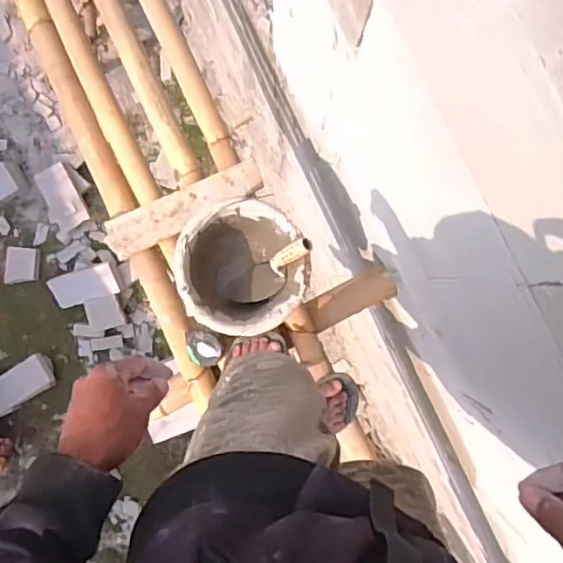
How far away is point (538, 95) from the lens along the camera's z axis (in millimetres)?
406

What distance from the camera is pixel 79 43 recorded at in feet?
3.969

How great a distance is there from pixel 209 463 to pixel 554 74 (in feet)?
1.226

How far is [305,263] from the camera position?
1.096m

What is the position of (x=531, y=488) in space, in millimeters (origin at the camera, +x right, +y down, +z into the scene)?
(187, 155, 451)

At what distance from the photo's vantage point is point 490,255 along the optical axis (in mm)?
641

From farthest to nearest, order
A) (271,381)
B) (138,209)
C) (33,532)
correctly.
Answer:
(138,209) → (271,381) → (33,532)

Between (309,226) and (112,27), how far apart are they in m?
1.615

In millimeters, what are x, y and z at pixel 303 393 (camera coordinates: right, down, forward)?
(26, 135, 708)

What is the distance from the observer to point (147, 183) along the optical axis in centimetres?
126.0

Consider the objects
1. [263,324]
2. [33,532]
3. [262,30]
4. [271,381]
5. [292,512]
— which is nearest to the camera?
[33,532]

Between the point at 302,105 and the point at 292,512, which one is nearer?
the point at 292,512

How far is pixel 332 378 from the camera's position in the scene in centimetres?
123.5

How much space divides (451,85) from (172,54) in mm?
846

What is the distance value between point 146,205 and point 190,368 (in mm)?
360

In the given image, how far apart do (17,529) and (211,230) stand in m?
0.824

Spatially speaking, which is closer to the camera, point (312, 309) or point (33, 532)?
point (33, 532)

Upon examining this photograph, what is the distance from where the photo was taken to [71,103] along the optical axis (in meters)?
1.249

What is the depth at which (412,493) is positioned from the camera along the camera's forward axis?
75.0 cm

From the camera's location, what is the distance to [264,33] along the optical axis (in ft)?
4.562

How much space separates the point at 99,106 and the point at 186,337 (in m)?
0.534

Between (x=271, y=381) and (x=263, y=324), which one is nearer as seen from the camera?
(x=271, y=381)

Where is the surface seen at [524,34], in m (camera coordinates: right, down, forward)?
(0.159, -0.163, 0.386)
